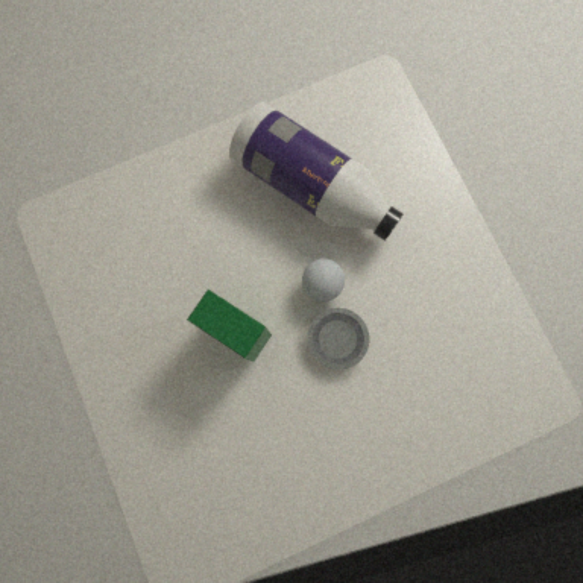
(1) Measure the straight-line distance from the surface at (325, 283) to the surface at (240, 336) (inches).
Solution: 3.7 inches
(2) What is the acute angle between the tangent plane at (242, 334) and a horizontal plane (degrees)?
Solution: 0 degrees
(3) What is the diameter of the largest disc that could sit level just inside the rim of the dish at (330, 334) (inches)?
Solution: 1.9 inches
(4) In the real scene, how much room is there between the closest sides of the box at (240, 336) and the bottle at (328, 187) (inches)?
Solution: 4.5 inches
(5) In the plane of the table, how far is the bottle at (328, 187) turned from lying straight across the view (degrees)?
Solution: 35 degrees
